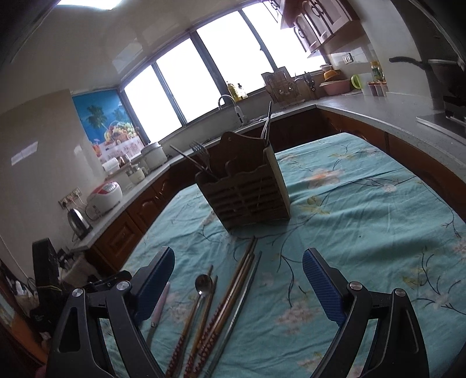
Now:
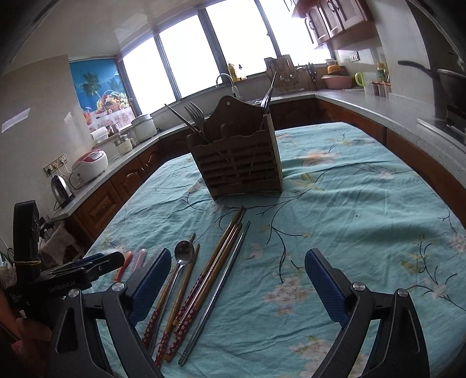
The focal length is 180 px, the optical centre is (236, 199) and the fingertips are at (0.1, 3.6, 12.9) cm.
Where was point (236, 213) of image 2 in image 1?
[248, 244]
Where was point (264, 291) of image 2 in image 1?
[275, 315]
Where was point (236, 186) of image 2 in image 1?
[246, 217]
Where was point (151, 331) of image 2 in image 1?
[178, 354]
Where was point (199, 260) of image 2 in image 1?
[218, 290]
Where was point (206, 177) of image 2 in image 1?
[217, 211]
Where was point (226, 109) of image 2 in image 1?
[228, 145]
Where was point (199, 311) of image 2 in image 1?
[219, 335]
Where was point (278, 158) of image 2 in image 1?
[284, 186]
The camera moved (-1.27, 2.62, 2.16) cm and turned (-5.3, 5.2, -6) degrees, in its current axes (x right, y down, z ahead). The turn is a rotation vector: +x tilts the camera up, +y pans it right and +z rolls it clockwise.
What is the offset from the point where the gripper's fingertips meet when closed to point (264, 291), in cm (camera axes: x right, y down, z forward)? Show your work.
In image 1: (275, 315)
Lens distortion: too large to triangulate
Depth ≈ 16.3 cm
Right of the camera ≈ 2.8 cm
Down from the camera ≈ 9.4 cm
From the fingertips = (right, down, depth) − fingertips = (2.8, 9.4, 16.3) − (0.1, 3.6, 12.9) = (2.7, 5.8, 3.4) cm
Would closing now pinch that exact spot? no
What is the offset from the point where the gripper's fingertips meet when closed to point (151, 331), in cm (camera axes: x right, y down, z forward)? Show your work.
In image 1: (178, 354)
Lens distortion: too large to triangulate
Depth ≈ 14.4 cm
Right of the camera ≈ -9.6 cm
Down from the camera ≈ 14.9 cm
From the fingertips = (right, down, depth) − fingertips = (-9.6, 14.9, 14.4) − (0.1, 3.6, 12.9) = (-9.7, 11.3, 1.5) cm
Would closing now pinch that exact spot? no
